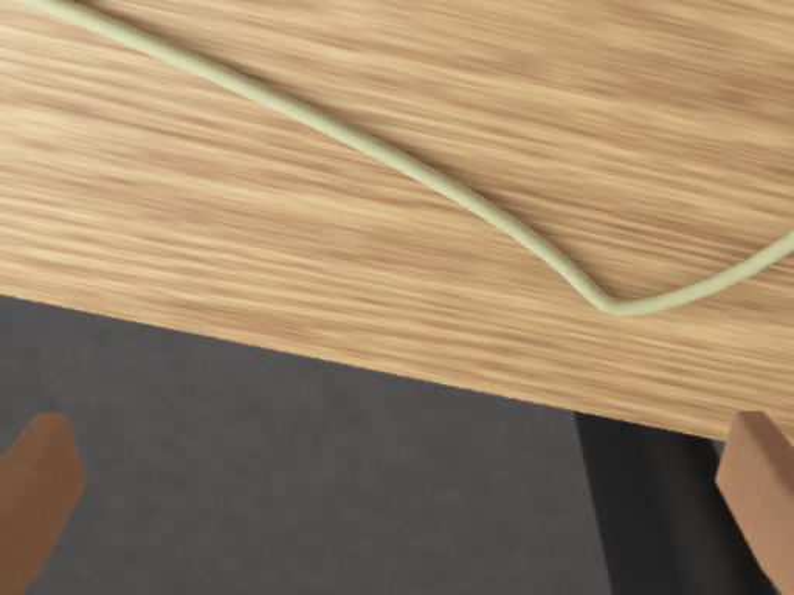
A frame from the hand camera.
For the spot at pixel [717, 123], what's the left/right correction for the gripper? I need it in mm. Right 114 mm.
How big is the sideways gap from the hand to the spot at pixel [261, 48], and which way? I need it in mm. Left 49 mm.
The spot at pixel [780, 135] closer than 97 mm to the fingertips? No.
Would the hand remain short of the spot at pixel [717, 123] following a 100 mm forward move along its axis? Yes.
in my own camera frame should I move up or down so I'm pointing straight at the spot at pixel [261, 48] Up.
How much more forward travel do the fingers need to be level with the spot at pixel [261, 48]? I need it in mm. 185 mm.
